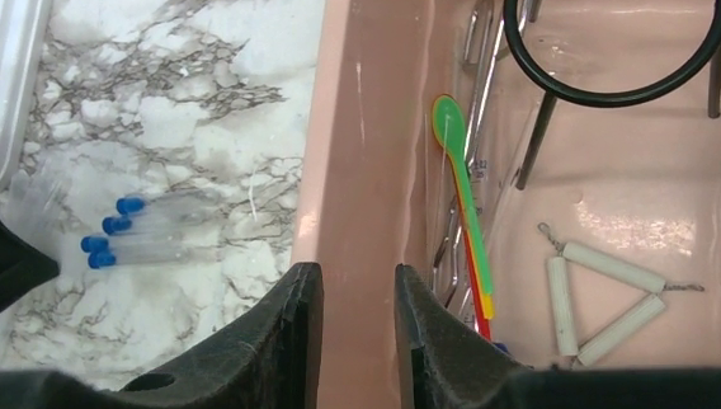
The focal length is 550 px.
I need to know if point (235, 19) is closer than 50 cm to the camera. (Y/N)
Y
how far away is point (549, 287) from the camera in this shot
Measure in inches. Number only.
12.4
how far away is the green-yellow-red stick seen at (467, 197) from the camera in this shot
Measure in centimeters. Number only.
30.4
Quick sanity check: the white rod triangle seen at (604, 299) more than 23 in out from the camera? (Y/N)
N
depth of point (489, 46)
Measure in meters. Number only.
0.339
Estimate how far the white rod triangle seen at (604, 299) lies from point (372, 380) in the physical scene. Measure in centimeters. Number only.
14.2
